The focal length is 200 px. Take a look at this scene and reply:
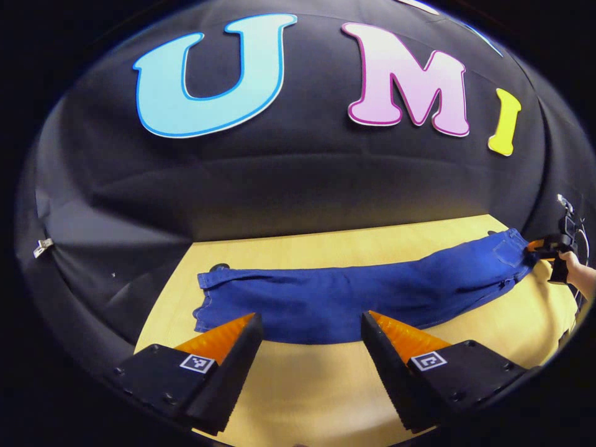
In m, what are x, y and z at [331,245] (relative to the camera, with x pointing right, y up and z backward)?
(0.087, -0.066, -0.512)

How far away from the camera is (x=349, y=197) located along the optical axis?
44.6 cm

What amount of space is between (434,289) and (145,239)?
0.754m

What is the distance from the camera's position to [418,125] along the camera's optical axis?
29.7 cm

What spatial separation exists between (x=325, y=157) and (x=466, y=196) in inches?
18.18

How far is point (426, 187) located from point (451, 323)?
364mm

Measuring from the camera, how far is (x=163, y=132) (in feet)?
0.915

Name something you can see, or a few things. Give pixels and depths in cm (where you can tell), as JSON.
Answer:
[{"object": "tabletop", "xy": [318, 385]}, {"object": "jeans", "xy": [349, 298], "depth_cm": 33.5}]

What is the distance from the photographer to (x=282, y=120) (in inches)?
11.92

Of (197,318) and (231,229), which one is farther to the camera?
(231,229)

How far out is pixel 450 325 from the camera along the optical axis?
0.762 ft

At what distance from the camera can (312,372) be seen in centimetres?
21.8

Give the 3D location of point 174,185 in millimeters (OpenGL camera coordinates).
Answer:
(-283, 99, -385)

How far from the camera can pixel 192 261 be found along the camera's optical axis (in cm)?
50.3

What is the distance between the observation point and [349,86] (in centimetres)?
25.4

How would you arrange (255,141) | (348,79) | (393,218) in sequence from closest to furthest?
(348,79) → (255,141) → (393,218)

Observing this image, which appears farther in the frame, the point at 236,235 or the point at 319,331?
the point at 236,235

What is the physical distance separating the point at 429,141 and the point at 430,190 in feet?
0.516
